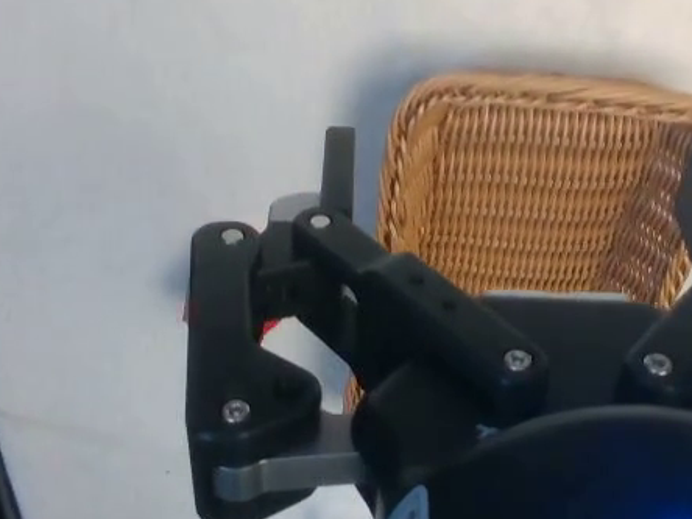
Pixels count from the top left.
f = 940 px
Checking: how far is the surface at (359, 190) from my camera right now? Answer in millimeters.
around 591 mm

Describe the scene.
A black robotic gripper reaches over a pale, whitish surface, covering much of the lower part of the view. A brown woven basket sits at the right, and its visible interior looks empty. Something with red and grey parts is mostly hidden behind the gripper's left finger.

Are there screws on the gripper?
Yes, several silver screws are visible on its black parts.

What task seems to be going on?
The gripper seems to be handling a partly hidden red and grey item beside a container, perhaps to put it inside.

